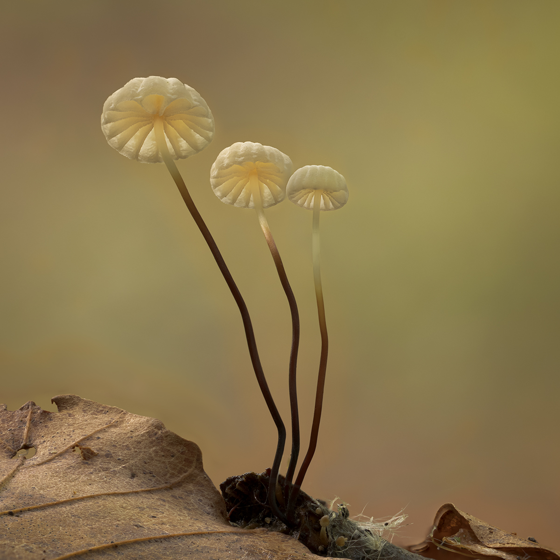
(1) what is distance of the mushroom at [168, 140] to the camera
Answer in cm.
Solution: 6
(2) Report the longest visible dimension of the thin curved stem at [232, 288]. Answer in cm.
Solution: 4
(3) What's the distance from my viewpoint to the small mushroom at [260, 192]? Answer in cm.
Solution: 6
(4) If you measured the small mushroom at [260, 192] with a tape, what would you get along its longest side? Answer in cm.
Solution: 3
